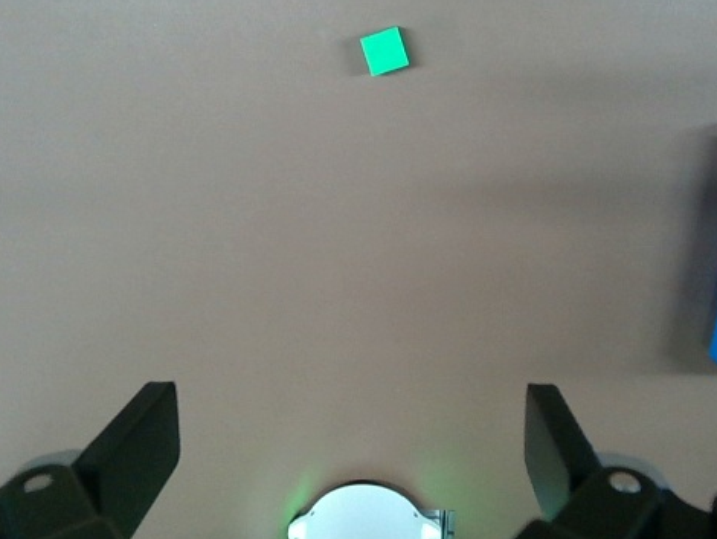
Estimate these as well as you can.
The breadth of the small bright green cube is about 3.5 centimetres.
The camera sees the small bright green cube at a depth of 52.3 centimetres.
